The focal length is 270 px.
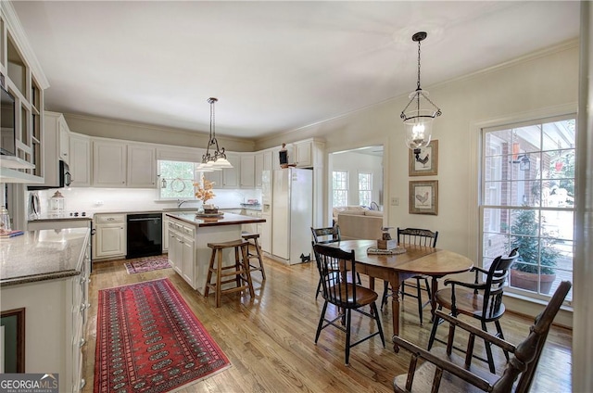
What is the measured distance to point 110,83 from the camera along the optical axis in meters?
3.53

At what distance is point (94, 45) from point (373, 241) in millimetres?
3577

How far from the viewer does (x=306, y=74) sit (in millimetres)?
3238

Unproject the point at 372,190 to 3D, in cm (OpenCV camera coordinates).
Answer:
(277, -22, 998)

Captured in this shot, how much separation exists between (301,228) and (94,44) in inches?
148

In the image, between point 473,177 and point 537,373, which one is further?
point 473,177

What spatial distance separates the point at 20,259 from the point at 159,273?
286 cm

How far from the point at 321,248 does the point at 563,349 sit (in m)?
2.22

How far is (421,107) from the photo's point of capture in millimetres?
3688

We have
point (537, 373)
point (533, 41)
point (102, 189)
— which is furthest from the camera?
point (102, 189)

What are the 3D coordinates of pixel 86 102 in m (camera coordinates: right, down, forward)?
(-3.27, -1.46, 4.24)

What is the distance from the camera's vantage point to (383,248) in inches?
105

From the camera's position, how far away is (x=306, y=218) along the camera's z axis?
510cm

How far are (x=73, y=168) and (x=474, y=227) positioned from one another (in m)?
6.20

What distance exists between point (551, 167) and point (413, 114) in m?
1.61

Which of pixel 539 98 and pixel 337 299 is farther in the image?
pixel 539 98

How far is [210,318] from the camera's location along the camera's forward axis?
286cm

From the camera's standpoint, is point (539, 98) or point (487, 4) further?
point (539, 98)

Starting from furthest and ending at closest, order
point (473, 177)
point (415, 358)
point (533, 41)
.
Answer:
point (473, 177), point (533, 41), point (415, 358)

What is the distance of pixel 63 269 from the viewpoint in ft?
4.72

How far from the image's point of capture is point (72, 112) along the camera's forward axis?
4.79 m

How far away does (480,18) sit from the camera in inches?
87.0

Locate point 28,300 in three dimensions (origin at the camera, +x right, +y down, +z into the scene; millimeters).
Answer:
(-1317, 512, 1337)
